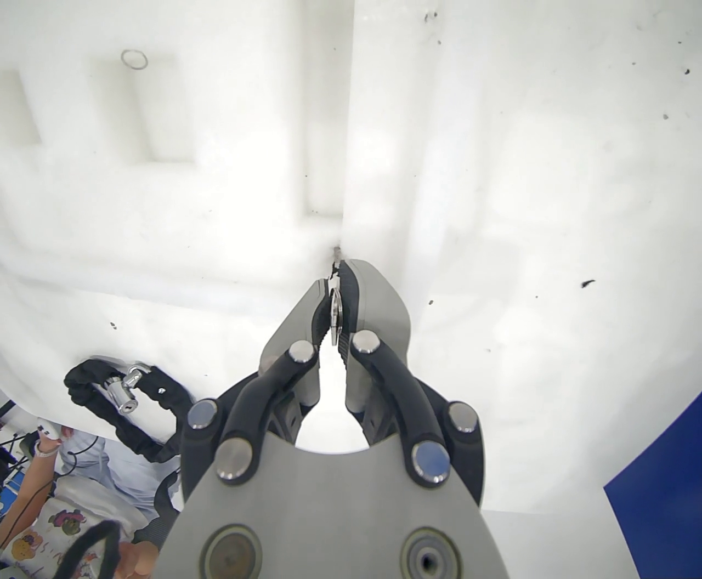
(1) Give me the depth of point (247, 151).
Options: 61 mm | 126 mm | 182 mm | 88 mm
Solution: 126 mm
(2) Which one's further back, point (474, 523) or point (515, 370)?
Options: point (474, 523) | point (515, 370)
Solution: point (515, 370)
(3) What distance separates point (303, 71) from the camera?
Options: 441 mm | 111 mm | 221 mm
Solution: 111 mm
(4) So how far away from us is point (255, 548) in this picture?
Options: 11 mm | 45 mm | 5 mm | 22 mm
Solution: 45 mm
